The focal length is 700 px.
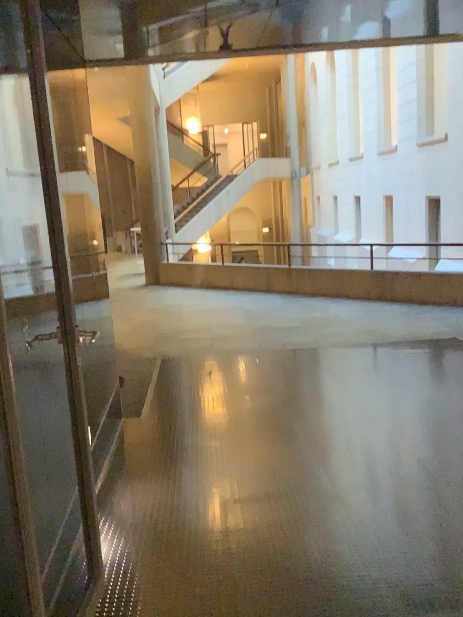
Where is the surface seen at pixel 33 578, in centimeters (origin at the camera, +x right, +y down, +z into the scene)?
(-59, 81, 205)

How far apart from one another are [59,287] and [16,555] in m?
0.95

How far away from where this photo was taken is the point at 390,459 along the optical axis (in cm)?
409

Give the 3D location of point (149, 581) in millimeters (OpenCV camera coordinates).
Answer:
(-347, 1150, 2894)

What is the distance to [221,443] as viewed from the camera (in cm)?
459

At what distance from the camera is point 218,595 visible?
2748mm

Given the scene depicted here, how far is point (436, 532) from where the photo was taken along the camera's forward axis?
3.17m

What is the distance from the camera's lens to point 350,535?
3217mm

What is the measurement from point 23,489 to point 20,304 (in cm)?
105

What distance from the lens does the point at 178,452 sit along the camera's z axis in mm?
4445

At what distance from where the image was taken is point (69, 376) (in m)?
2.58

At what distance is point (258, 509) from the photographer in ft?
11.7

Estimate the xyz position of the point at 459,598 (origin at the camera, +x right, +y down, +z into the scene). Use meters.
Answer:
(0.87, 1.10, 2.64)

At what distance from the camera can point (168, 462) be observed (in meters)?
4.29
